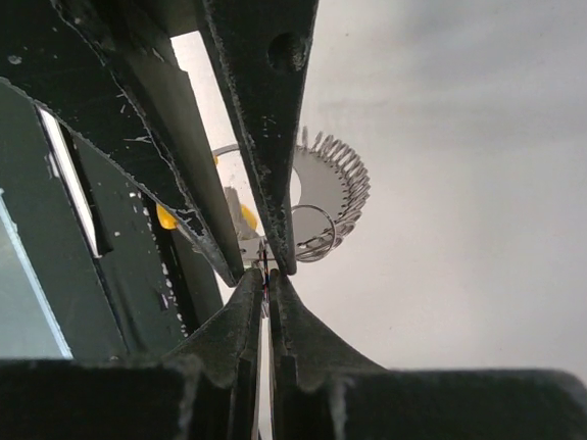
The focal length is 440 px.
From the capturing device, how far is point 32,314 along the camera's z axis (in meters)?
0.391

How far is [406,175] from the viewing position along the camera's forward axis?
331mm

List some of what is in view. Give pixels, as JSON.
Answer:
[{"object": "keyring", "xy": [334, 187]}]

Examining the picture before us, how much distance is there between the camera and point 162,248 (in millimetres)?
364

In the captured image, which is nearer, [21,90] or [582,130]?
[21,90]

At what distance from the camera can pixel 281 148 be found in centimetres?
10.0

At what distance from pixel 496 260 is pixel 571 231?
0.057 meters

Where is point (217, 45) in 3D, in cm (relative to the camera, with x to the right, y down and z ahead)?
(-1.3, -3.0, 7.6)

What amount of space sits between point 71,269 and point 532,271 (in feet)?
1.250

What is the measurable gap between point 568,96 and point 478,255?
12.7 centimetres

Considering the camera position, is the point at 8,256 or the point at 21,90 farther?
the point at 8,256

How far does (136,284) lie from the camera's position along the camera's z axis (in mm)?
374

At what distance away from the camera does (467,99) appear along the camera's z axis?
1.019 feet

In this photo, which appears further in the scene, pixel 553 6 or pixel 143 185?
pixel 553 6

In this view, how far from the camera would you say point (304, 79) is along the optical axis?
0.087 meters

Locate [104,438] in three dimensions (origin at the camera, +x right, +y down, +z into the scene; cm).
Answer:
(-1.3, 1.5, 2.9)

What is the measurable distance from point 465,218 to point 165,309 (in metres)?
0.260

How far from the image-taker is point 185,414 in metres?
0.031
